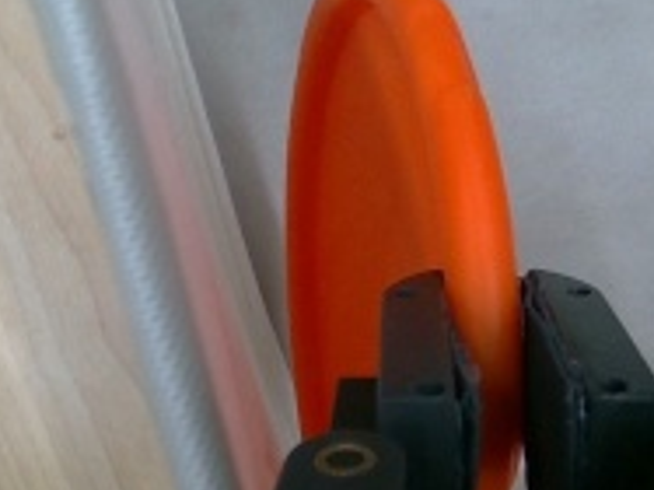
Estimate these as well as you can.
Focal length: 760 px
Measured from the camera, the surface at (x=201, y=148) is 273 mm away.
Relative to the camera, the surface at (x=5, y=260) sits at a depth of 273 mm.
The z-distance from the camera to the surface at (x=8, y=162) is 272 mm.
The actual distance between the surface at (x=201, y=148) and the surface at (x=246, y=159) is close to 16 mm.
